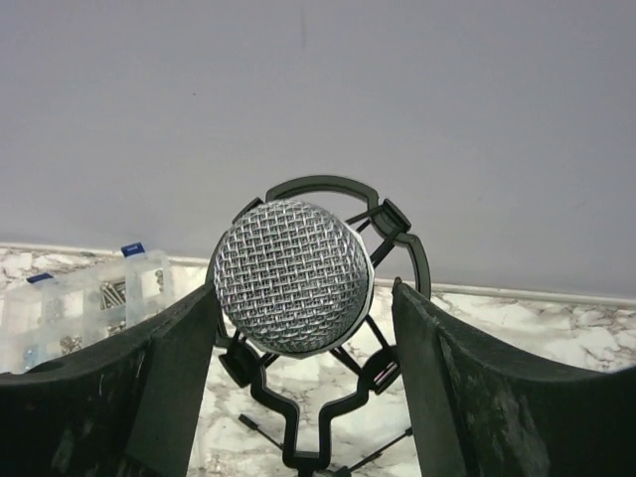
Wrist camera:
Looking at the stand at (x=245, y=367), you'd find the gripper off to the right in this shot.
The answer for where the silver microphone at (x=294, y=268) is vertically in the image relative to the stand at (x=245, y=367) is up.
